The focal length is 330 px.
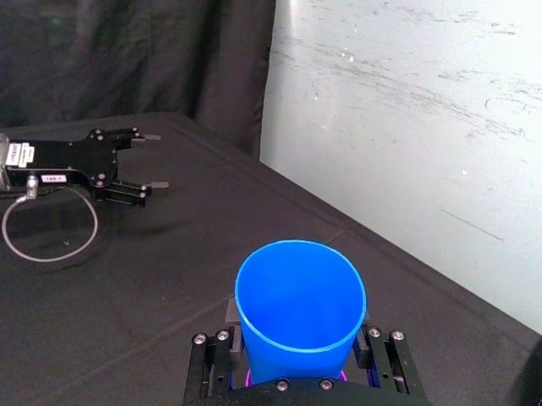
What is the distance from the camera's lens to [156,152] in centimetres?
62.9

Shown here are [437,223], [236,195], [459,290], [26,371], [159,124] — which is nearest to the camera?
[26,371]

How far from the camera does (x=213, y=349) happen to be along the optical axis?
0.152 m

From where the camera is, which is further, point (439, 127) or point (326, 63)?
point (326, 63)

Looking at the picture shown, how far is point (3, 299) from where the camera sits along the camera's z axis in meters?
0.322

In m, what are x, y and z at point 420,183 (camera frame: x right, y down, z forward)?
(0.304, -0.051, 0.692)

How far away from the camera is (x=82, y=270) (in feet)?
1.196

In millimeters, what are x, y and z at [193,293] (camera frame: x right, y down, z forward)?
(-87, 91, 357)

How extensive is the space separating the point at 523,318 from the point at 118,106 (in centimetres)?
92.9

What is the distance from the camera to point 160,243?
0.418 m

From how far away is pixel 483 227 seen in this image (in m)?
0.616

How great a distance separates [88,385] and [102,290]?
0.335 feet

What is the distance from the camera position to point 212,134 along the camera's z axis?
737 millimetres

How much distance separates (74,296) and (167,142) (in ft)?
1.328

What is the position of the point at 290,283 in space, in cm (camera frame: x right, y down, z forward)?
(0.9, 4.1, 18.2)

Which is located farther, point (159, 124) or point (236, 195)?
point (159, 124)

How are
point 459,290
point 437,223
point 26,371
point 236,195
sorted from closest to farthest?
point 26,371 < point 459,290 < point 236,195 < point 437,223

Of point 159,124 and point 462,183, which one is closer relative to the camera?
point 462,183

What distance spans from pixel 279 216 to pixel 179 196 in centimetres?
15.5

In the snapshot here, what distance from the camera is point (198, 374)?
14.1 centimetres

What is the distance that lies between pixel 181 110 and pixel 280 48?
12.39 inches

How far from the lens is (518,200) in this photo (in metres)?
0.564

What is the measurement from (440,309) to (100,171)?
40.3 centimetres
